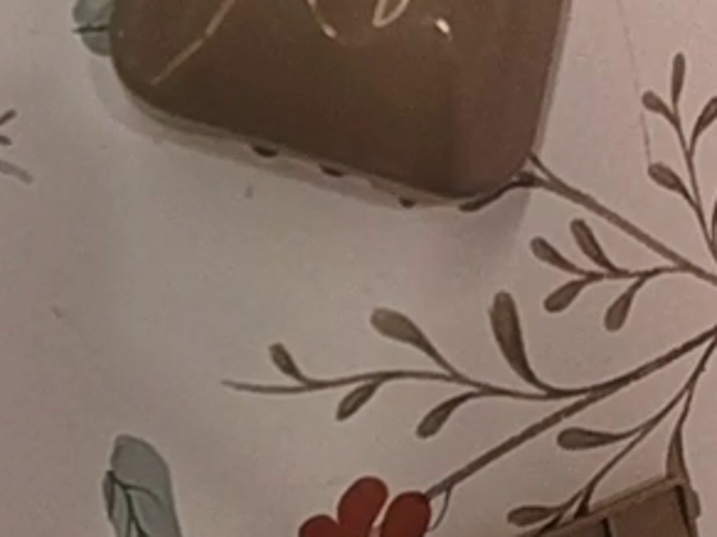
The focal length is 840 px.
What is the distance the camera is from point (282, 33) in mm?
82

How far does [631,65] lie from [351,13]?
1.91 inches

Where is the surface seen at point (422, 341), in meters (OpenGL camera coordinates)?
(0.008, -0.009, -0.105)

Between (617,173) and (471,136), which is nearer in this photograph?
(471,136)

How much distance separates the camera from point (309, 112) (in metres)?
0.09

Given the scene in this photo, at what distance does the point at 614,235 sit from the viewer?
11.1 cm

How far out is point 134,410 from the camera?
9.8cm

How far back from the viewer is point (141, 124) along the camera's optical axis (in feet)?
0.32

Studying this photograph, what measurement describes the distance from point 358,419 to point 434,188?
0.103 feet

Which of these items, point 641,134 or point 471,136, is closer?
point 471,136

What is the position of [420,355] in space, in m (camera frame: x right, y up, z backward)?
(0.008, -0.011, -0.105)

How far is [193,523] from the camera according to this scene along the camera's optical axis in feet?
0.33

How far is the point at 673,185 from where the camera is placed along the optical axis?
113mm

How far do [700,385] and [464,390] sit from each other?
3.6cm

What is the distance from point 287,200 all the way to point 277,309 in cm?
1.3

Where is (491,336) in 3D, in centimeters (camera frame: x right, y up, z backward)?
(1.7, -0.9, -10.7)

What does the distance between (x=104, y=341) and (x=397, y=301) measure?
0.04m

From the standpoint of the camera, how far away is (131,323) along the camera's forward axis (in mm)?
98

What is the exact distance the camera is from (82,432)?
0.10m

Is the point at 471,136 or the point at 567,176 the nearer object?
the point at 471,136

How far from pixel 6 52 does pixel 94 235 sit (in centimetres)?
2.6
